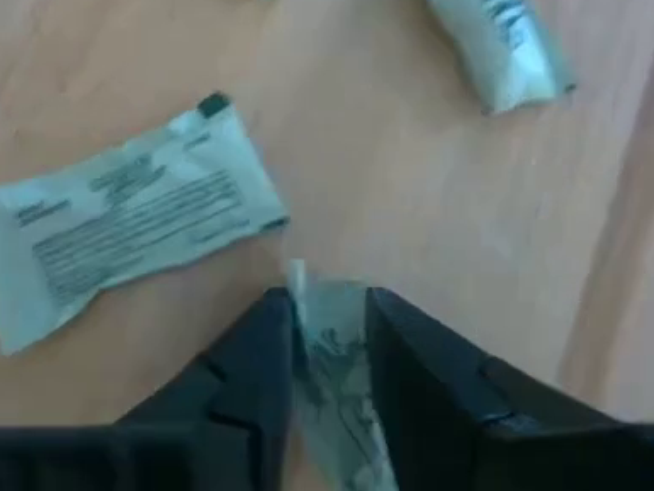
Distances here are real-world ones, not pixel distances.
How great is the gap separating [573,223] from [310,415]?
7.0 centimetres

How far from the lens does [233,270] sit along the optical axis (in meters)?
0.110

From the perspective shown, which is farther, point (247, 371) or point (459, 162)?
point (459, 162)

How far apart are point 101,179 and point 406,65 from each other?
70mm

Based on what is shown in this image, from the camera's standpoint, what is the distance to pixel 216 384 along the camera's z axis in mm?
68

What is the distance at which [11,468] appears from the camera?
0.034m

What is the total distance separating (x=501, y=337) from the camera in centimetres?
11.8

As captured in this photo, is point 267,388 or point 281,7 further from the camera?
point 281,7

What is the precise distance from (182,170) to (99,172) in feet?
0.053

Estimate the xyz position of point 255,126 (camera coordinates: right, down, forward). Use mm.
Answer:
(-15, -25, 115)

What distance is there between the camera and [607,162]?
12.8 cm

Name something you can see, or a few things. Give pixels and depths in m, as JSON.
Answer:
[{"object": "packets", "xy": [114, 225], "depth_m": 0.104}]

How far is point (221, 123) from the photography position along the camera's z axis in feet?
0.364

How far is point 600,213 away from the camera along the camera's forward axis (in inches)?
4.94

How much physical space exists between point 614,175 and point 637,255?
0.018 m

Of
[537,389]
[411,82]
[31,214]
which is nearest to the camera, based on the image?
[537,389]

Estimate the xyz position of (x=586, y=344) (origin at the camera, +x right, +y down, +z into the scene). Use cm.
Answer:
(5.4, 2.1, 12.1)

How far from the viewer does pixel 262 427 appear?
0.222 ft
